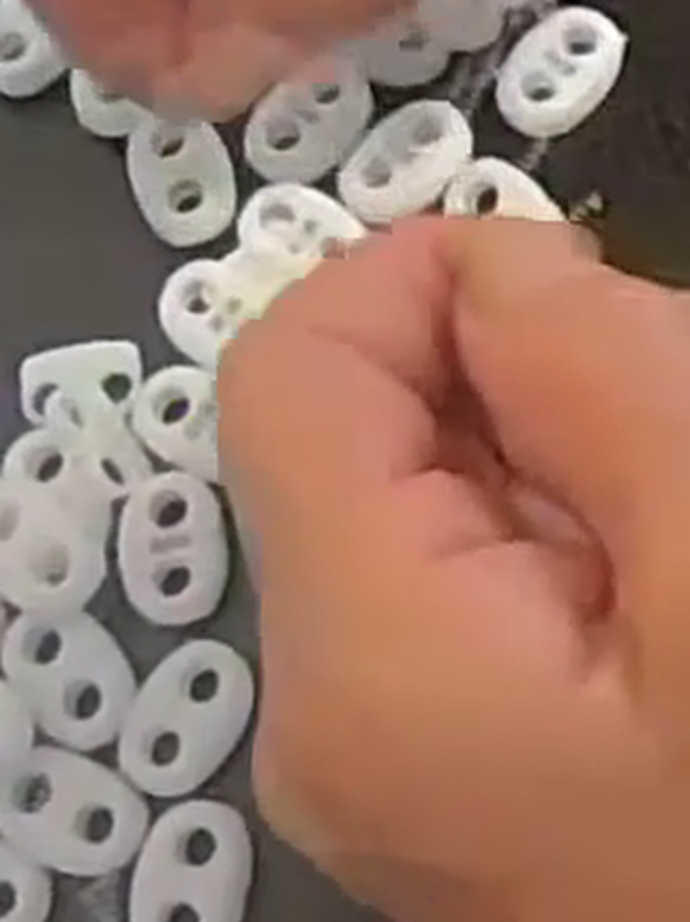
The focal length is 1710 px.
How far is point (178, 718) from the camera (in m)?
0.237
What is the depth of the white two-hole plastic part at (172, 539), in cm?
24.7
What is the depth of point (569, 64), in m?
0.263
